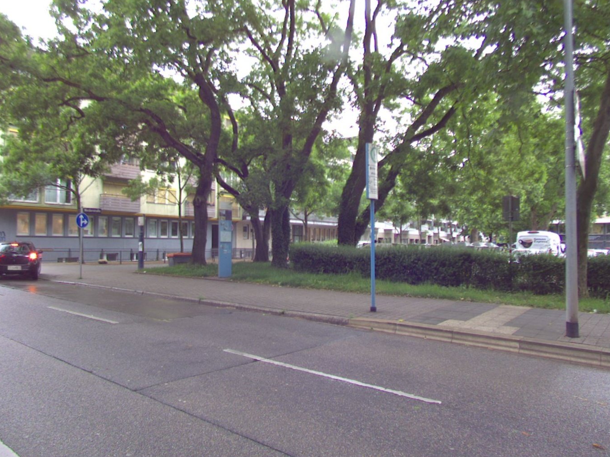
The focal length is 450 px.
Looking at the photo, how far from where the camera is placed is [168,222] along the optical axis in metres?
43.5

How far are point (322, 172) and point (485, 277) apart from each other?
27.3 feet

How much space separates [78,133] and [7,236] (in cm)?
1380

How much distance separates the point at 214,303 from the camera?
1117 centimetres

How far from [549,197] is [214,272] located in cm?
4773

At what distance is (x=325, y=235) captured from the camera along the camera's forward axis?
66766 millimetres

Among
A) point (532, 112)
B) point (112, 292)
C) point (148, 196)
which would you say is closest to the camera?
point (532, 112)

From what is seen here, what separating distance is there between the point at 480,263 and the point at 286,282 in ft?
19.1

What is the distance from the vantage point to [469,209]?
43.4m

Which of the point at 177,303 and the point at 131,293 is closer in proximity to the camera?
the point at 177,303

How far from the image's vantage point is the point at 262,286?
1424 centimetres

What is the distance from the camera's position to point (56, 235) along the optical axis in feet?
113

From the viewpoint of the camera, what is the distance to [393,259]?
14979mm

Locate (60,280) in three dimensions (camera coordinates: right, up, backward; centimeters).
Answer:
(-984, -205, -1740)

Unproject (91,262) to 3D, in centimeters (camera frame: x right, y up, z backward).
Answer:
(-1469, -224, -2984)

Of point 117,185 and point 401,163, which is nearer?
point 401,163

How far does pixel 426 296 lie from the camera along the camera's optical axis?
11.4 metres

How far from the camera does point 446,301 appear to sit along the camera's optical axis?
1062cm

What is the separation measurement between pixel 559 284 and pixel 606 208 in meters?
49.0

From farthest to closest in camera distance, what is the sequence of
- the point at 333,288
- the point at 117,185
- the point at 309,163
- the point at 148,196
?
the point at 117,185 > the point at 148,196 > the point at 309,163 > the point at 333,288

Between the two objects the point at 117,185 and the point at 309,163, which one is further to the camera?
the point at 117,185

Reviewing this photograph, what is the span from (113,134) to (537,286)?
20.6 metres

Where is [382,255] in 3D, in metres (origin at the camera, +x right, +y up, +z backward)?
(2.57, -0.87, -15.24)
